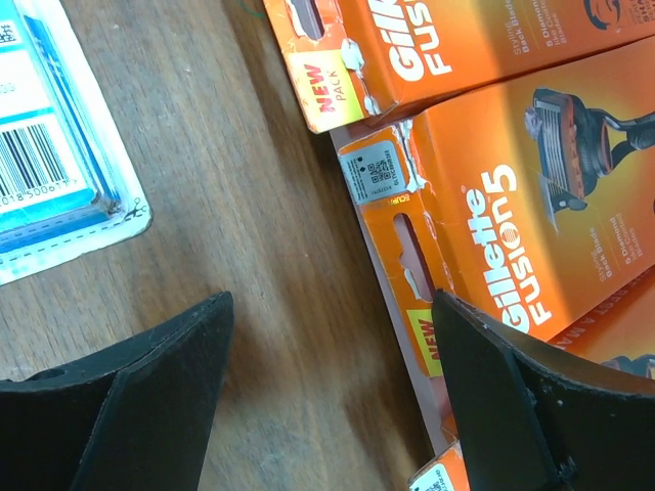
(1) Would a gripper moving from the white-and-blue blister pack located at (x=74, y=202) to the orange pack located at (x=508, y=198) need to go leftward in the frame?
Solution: no
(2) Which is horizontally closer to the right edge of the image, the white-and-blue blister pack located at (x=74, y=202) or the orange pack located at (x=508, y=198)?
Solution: the orange pack
